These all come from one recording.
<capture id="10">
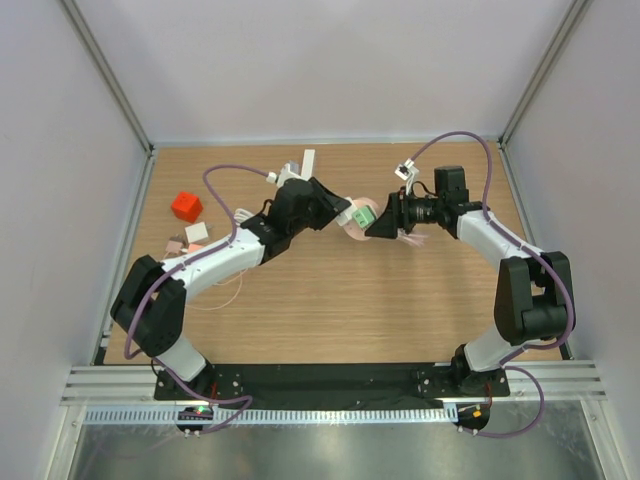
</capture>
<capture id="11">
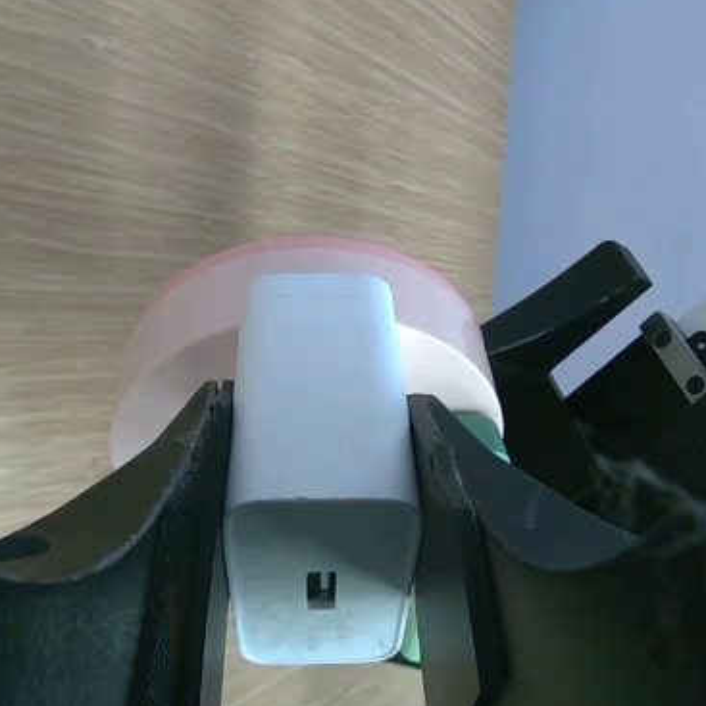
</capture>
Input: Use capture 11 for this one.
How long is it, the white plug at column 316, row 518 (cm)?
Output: 7.3 centimetres
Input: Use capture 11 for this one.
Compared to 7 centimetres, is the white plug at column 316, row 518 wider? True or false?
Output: False
